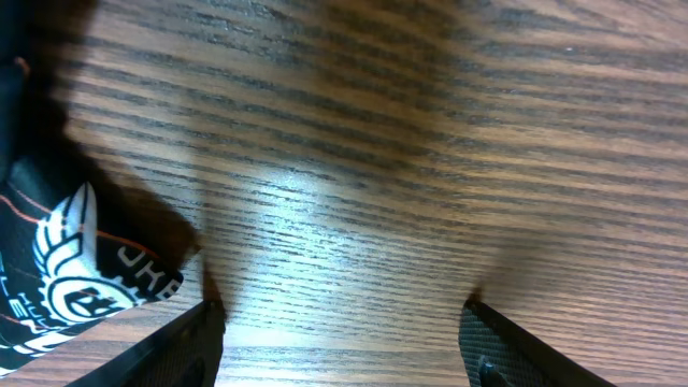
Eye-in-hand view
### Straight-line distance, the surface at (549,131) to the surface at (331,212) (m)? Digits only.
0.047

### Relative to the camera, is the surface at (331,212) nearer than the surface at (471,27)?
No

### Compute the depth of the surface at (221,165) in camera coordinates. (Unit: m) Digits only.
0.071

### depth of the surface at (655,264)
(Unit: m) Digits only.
0.086

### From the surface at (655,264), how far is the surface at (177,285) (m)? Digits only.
0.117

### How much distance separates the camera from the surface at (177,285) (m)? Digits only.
0.082

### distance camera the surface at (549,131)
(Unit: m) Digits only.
0.067

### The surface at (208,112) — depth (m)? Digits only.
0.065

